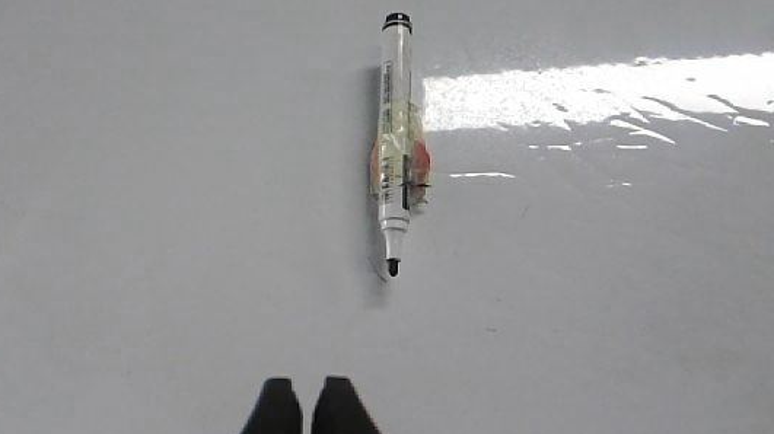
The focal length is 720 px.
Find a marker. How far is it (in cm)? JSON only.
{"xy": [395, 146], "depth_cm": 34.3}
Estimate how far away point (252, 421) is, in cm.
9.4
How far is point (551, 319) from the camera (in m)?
0.332
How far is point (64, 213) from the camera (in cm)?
36.6
